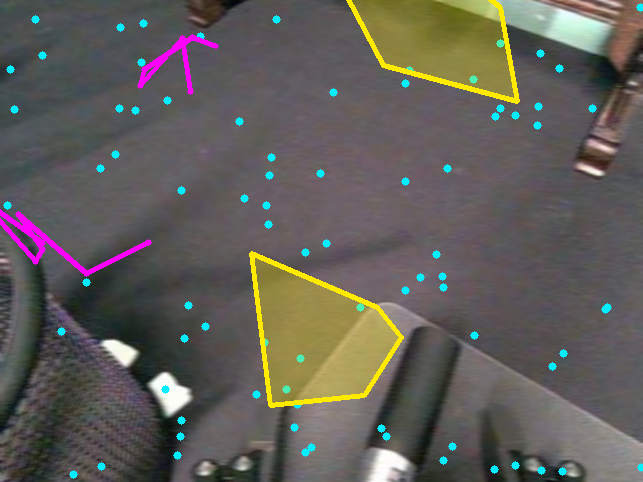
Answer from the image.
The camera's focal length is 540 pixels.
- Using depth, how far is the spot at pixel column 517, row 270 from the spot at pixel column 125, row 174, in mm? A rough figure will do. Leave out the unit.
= 188
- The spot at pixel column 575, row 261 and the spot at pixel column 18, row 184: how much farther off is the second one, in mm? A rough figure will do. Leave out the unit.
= 50
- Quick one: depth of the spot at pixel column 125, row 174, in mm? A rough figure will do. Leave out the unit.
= 268
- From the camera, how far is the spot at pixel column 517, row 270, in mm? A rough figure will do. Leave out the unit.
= 218
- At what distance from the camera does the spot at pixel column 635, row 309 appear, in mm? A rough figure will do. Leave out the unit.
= 203
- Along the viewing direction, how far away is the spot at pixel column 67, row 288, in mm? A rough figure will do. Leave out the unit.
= 229
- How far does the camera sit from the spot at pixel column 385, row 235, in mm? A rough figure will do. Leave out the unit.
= 235
